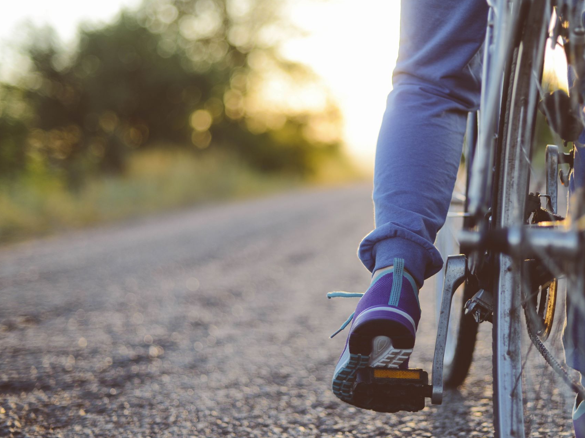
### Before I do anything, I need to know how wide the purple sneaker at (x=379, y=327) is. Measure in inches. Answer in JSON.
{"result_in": 4.4}

